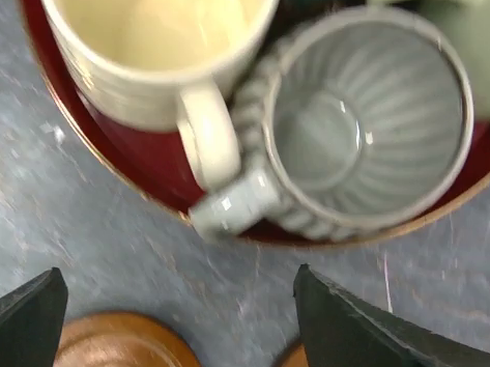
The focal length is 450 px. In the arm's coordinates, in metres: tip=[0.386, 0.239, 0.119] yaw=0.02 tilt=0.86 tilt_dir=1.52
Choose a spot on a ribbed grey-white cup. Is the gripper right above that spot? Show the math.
Ribbed grey-white cup: at (352, 107)
Where the gripper would land: (165, 251)
Offset right in the picture ≈ 0.102 m
Offset up in the picture ≈ 0.080 m
Picture right, in the arm's axes = (cos(yaw), sin(yaw)) = (cos(0.02), sin(0.02)) = (1.000, 0.020)
Picture up, in the arm's axes = (-sin(yaw), cos(yaw)) = (-0.020, 1.000)
Move = offset right * picture right + offset up * picture up = 0.102 * (1.000, 0.020) + 0.080 * (-0.020, 1.000) = (0.100, 0.082) m
Target = tip + move = (0.386, 0.239) + (0.100, 0.082) = (0.486, 0.321) m
Distance to move = sqrt(0.100^2 + 0.082^2) = 0.129 m
Lined up (within 0.02 m)? 0.129 >= 0.02, so no
